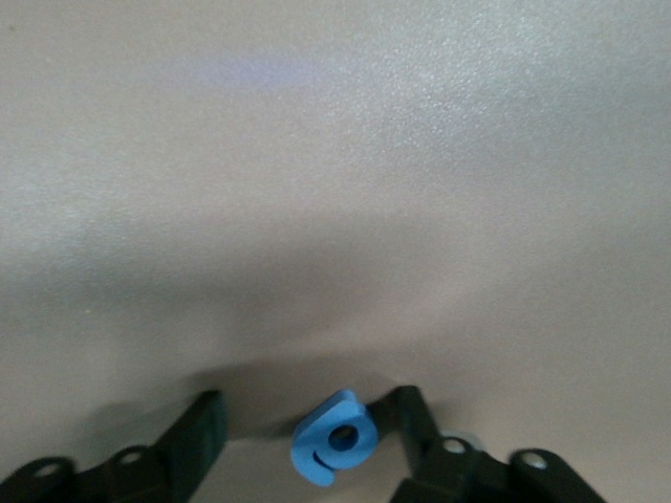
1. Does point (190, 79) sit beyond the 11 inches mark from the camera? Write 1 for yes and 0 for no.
0
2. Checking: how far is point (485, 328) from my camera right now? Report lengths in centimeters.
14.4 centimeters.
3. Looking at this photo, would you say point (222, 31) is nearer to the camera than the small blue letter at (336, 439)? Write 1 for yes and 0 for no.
1
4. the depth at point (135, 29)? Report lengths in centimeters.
That's 12.4 centimeters.
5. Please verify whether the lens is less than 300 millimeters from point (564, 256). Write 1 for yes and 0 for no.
1
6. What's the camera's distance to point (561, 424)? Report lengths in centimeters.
Point (561, 424) sits about 15.2 centimeters away.
